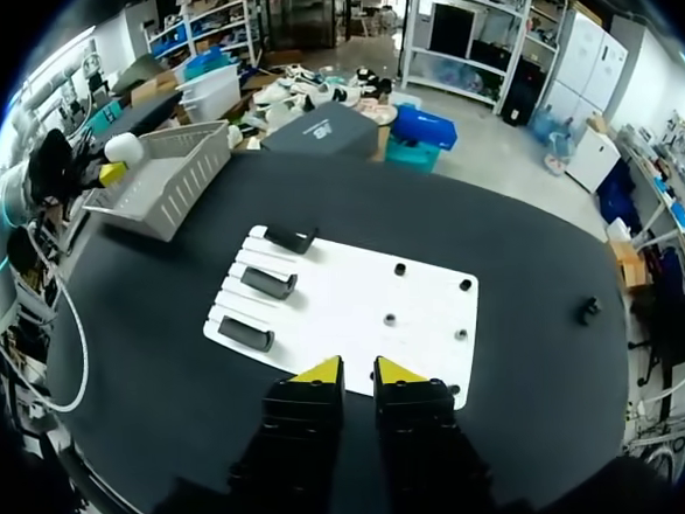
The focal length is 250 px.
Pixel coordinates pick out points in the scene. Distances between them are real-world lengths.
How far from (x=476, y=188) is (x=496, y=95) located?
9.529ft

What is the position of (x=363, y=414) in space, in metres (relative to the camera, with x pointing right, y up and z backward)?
(0.018, -0.154, -0.206)

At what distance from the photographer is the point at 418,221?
0.326 meters

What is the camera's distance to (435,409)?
69 mm

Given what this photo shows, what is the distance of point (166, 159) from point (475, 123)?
261.4cm

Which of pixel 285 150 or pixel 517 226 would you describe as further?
pixel 285 150

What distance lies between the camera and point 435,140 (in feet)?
3.714

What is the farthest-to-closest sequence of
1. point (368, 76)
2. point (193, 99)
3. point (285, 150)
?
point (193, 99) → point (368, 76) → point (285, 150)

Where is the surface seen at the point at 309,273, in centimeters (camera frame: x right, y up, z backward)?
(-3.8, -1.9, -28.0)

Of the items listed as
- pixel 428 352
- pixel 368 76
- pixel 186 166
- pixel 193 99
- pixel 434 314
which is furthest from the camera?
pixel 193 99

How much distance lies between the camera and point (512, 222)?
325mm

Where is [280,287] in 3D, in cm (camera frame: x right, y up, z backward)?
(-6.4, -3.1, -24.6)

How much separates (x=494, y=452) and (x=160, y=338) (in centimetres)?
42.8

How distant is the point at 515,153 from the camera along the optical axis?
1732 millimetres

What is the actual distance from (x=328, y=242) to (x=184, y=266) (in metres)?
0.212

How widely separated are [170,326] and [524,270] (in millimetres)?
489

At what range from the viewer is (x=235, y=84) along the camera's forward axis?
51.62 inches

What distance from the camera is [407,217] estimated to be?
330 mm

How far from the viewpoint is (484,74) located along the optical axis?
73.94 inches

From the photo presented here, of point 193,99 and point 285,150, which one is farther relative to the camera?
point 193,99

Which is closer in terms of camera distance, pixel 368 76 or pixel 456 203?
pixel 456 203

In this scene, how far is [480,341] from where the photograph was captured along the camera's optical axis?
23.5cm
